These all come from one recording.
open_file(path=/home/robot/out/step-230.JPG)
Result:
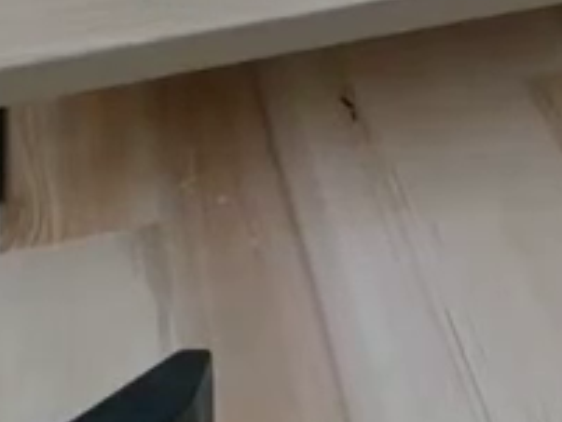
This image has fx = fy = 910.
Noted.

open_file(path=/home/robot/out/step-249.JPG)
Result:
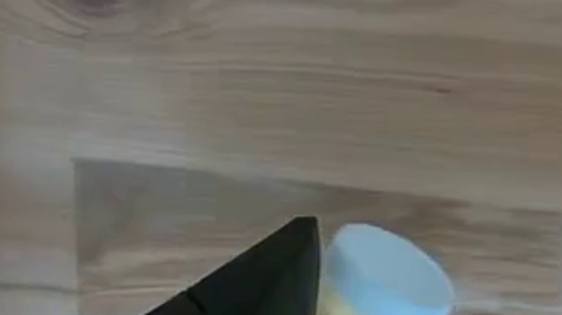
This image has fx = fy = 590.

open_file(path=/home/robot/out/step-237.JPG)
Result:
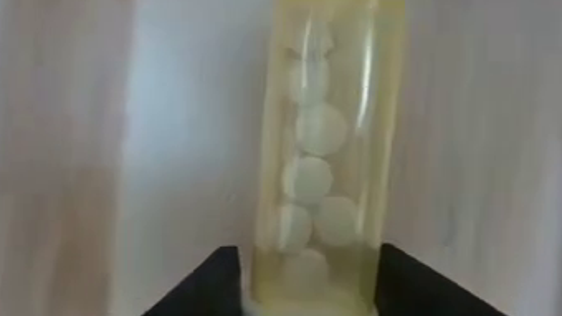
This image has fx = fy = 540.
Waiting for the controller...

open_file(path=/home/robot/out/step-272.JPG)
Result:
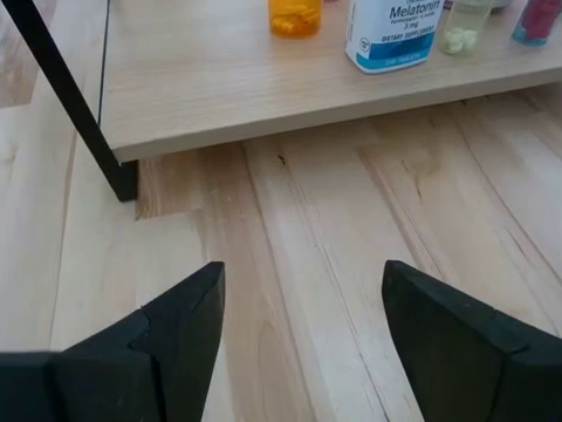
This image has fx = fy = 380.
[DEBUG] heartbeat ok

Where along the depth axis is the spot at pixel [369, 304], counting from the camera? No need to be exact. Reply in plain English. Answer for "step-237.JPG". It's 96 mm away.
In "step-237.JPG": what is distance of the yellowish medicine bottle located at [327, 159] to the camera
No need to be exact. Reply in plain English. It's roughly 95 mm from the lens.
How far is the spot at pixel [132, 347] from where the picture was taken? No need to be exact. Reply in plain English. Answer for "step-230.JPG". About 224 mm.
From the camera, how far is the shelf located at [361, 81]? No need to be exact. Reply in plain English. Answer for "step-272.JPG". 246 mm from the camera.
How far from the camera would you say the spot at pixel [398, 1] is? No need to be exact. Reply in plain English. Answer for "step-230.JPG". The depth is 230 mm.
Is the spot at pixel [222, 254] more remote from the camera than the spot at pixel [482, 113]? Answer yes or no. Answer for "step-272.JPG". no
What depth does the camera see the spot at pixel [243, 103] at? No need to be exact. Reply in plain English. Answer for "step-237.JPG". Approximately 108 mm.
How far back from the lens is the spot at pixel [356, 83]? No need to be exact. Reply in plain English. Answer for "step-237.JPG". 94 mm.
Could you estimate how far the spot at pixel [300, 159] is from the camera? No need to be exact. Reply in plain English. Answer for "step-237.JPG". Roughly 95 mm from the viewpoint.
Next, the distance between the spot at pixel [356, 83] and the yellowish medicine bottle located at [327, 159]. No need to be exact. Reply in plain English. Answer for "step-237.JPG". Around 14 mm, point to point.
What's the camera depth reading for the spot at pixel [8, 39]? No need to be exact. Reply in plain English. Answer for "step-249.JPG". Around 132 mm.
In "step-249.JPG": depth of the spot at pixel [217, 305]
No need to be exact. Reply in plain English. Maybe 75 mm.
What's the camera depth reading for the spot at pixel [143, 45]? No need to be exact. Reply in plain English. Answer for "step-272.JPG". Maybe 281 mm.
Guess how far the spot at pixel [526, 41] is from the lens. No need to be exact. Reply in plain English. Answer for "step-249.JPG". Somewhere near 110 mm.
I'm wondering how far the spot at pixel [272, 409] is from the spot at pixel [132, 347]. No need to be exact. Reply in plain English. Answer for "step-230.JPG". It comes to 39 mm.
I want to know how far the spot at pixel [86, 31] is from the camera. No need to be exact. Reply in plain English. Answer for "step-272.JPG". Roughly 384 mm.
